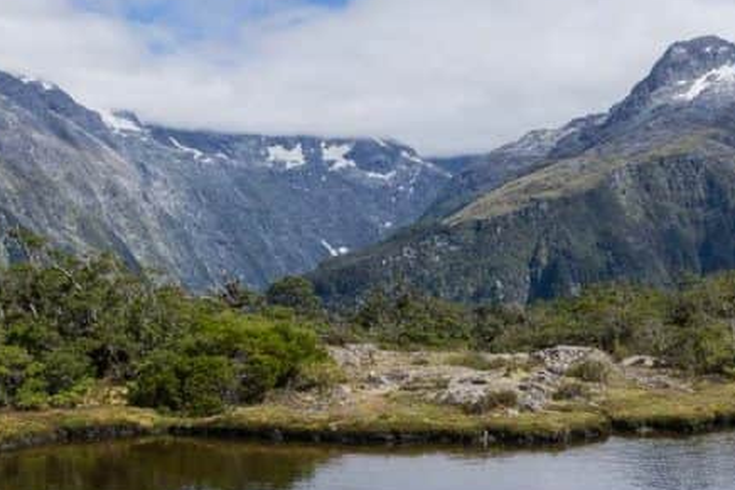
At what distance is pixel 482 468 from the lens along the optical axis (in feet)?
242

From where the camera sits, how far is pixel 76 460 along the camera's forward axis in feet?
250

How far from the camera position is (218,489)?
6687 cm

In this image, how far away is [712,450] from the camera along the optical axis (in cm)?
8002

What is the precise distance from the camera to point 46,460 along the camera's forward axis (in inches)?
2983
